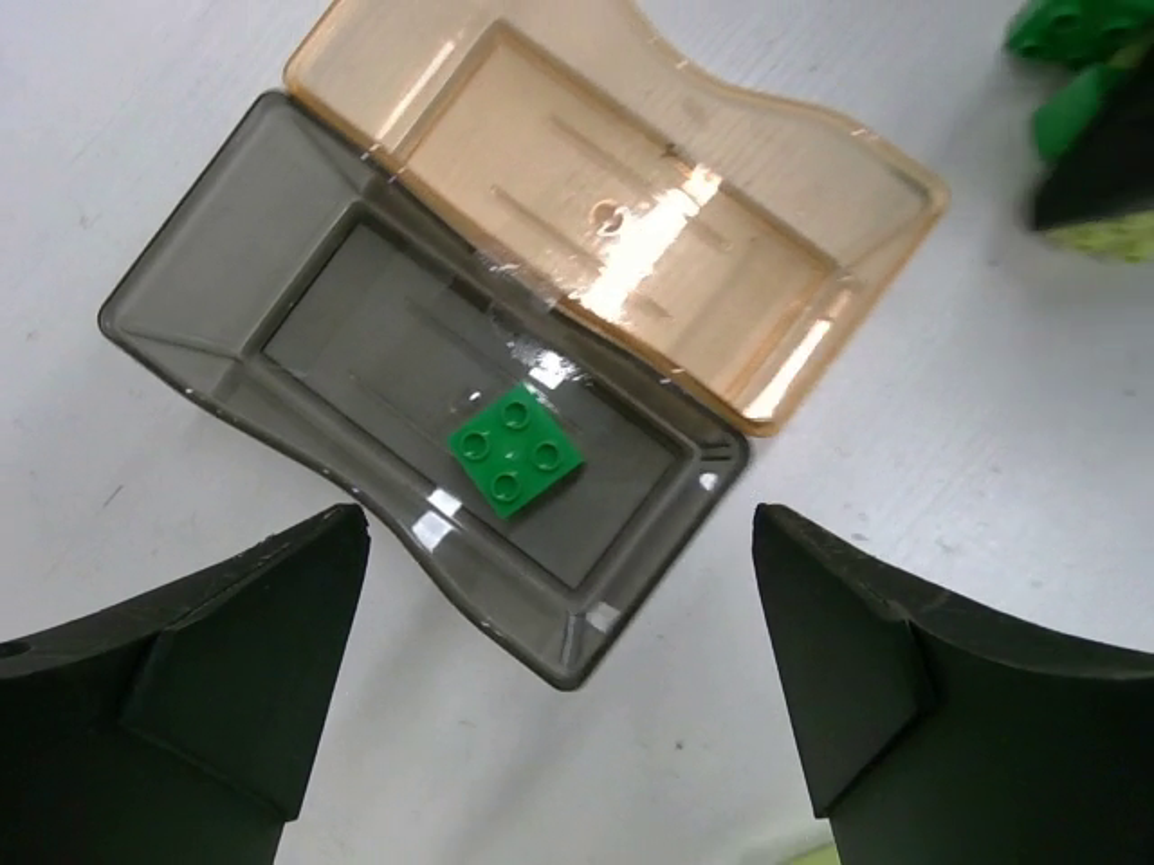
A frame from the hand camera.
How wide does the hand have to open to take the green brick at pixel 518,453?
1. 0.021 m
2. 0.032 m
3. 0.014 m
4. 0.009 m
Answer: 2.
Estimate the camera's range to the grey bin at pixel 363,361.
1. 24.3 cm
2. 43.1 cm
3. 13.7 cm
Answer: 1.
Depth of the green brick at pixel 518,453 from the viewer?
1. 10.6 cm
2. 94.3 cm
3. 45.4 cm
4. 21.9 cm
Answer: 4.
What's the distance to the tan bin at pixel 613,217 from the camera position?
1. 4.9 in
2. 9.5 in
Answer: 2.
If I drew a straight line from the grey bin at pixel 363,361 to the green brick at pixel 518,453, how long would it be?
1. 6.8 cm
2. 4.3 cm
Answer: 1.
